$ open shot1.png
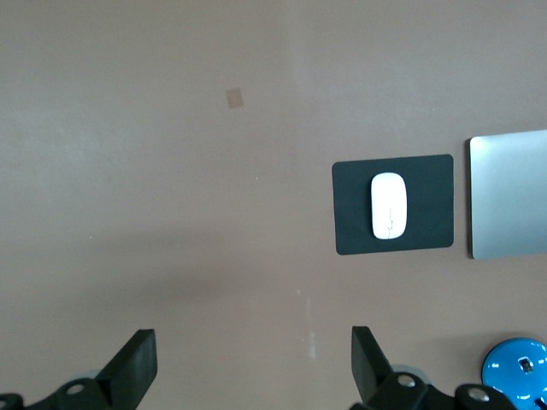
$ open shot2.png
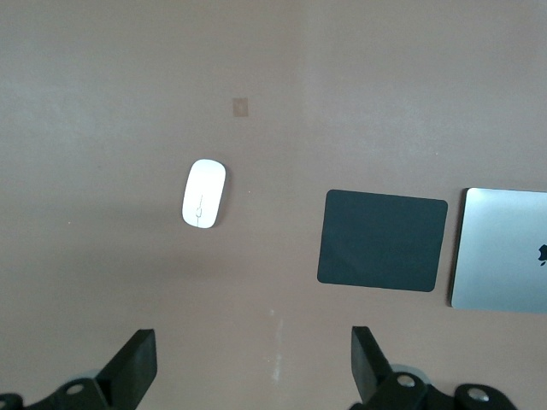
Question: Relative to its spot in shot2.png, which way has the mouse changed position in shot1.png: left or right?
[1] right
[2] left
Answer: 1

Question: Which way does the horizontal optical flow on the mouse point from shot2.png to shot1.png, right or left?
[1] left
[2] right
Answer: 2

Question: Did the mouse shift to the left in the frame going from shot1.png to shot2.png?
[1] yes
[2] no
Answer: 1

